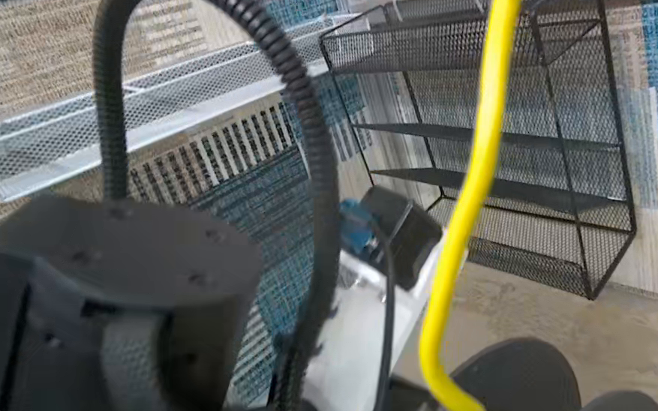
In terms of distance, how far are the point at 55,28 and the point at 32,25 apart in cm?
1.9

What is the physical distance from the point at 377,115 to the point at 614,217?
16.10 inches

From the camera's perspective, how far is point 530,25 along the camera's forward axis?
391mm

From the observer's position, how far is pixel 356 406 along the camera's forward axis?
0.683 feet

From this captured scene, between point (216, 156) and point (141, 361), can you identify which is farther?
point (216, 156)

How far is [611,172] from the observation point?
21.92 inches

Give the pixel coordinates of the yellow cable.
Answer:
(482, 154)

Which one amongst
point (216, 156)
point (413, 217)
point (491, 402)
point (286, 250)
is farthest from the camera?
point (286, 250)

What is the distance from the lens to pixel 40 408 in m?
0.14

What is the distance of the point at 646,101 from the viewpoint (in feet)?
1.65

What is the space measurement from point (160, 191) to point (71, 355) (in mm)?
562

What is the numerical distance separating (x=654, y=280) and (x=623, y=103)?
0.725 ft

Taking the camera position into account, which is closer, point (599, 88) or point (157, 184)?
point (599, 88)

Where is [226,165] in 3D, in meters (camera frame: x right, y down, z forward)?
(-0.128, -0.053, 0.716)

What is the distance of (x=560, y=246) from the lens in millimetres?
650

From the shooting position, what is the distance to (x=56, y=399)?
137 millimetres

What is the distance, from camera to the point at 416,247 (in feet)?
0.69

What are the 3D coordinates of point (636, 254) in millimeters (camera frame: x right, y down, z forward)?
(393, 61, 592)
